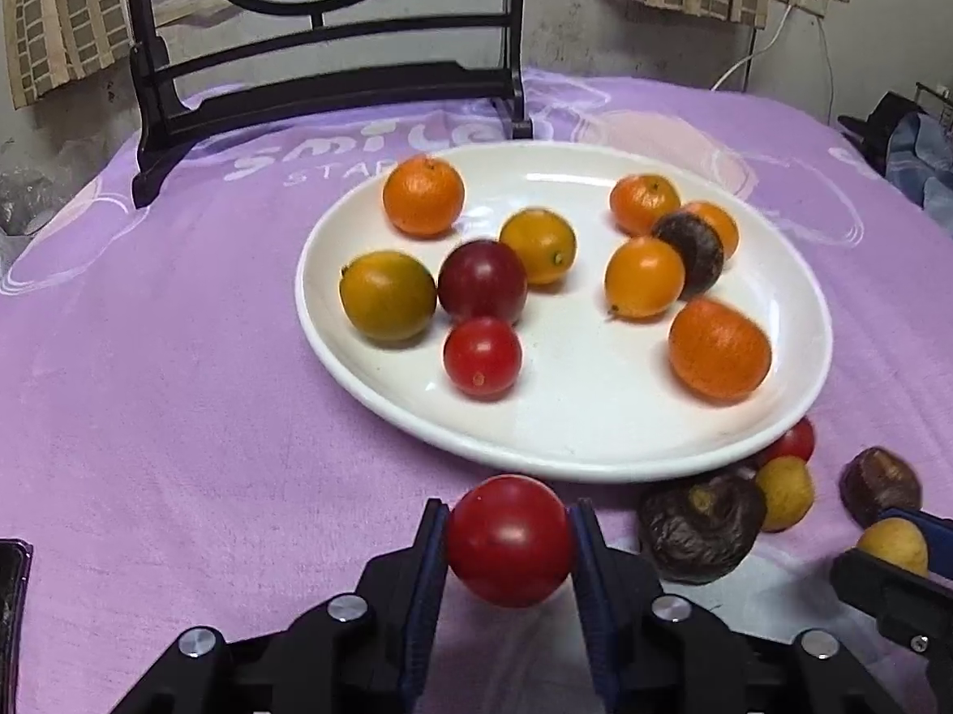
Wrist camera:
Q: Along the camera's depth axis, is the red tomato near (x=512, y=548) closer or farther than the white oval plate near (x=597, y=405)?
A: closer
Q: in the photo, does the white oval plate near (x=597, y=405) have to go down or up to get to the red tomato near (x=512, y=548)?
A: down
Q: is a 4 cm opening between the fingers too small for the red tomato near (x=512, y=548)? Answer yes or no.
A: no
